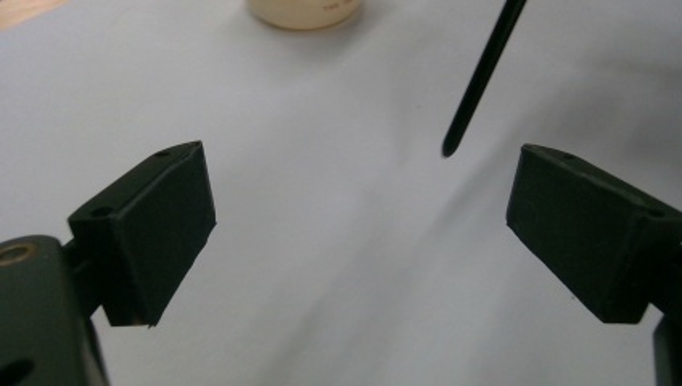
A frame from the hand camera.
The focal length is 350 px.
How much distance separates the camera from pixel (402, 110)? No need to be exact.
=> About 233 millimetres.
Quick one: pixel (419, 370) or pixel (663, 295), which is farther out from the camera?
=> Pixel (419, 370).
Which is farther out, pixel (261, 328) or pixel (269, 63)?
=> Pixel (269, 63).
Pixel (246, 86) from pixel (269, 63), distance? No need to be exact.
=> About 28 millimetres.
